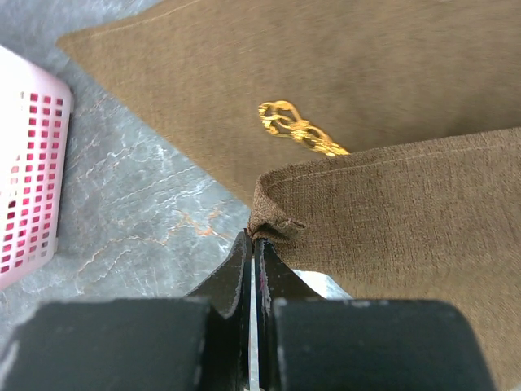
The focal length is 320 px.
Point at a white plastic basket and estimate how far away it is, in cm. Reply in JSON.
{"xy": [35, 99], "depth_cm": 27.2}
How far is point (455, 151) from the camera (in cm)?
16.4
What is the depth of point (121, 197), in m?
0.305
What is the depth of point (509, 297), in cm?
17.6
